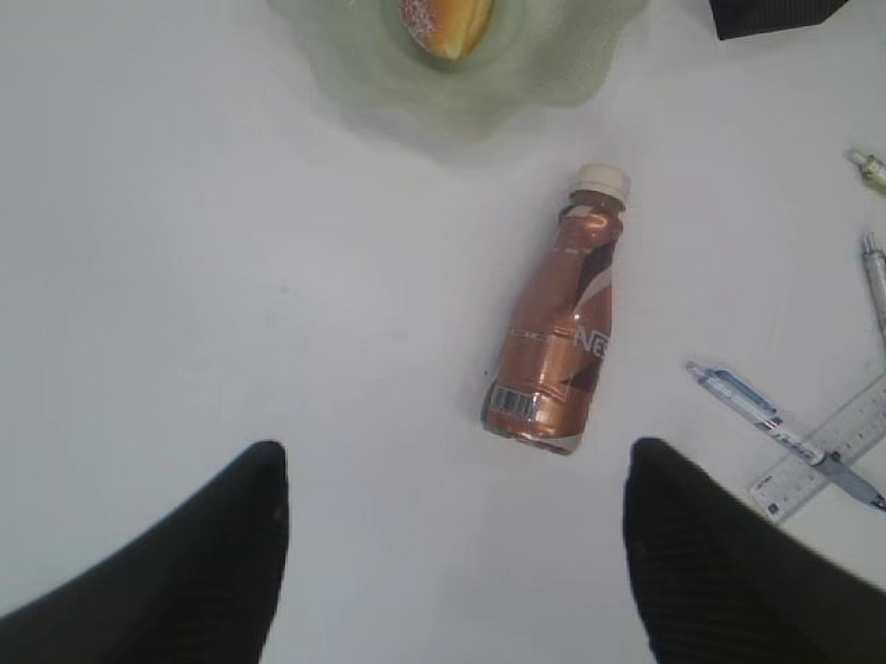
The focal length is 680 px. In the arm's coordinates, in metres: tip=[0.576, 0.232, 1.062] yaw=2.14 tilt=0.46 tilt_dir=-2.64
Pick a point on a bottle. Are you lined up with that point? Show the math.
Bottle: pixel (540, 394)
Spot straight below the gripper: (433, 407)
Offset right in the picture: about 0.056 m
Offset up in the picture: about 0.009 m
Picture right, in the arm's axes = (cos(yaw), sin(yaw)) = (cos(2.14), sin(2.14)) = (-0.539, 0.842)
Picture up, in the arm's axes = (-sin(yaw), cos(yaw)) = (-0.842, -0.539)
Move = offset right * picture right + offset up * picture up = 0.056 * (-0.539, 0.842) + 0.009 * (-0.842, -0.539) = (-0.038, 0.042) m
Target = tip + move = (0.576, 0.232) + (-0.038, 0.042) = (0.538, 0.274) m
Length of the move = sqrt((-0.038)^2 + 0.042^2) = 0.057 m
Lined up (within 0.02 m)? 0.057 >= 0.02, so no
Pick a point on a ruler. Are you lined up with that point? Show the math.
Ruler: pixel (853, 429)
Spot straight below the gripper: (433, 407)
Offset right in the picture: about 0.253 m
Offset up in the picture: about -0.010 m
Picture right, in the arm's axes = (cos(yaw), sin(yaw)) = (cos(2.14), sin(2.14)) = (-0.539, 0.842)
Picture up, in the arm's axes = (-sin(yaw), cos(yaw)) = (-0.842, -0.539)
Move = offset right * picture right + offset up * picture up = 0.253 * (-0.539, 0.842) + (-0.010) * (-0.842, -0.539) = (-0.128, 0.218) m
Target = tip + move = (0.576, 0.232) + (-0.128, 0.218) = (0.448, 0.450) m
Length of the move = sqrt((-0.128)^2 + 0.218^2) = 0.253 m
Lined up (within 0.02 m)? 0.253 >= 0.02, so no
